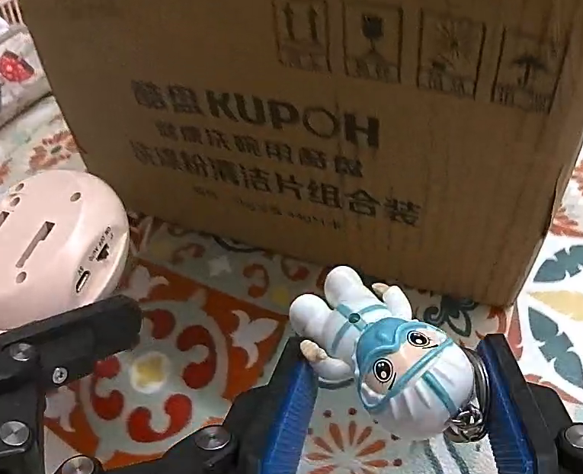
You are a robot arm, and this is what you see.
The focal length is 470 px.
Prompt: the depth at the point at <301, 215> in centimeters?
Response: 19.4 centimeters

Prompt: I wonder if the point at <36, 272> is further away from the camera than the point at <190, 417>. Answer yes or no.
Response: no

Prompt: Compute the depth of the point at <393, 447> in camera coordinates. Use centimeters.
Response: 16.0 centimeters

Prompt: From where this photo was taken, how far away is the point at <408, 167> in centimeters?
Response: 14.9 centimeters

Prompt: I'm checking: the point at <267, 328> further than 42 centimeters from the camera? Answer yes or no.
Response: no

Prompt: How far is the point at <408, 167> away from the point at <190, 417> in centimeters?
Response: 12.9 centimeters

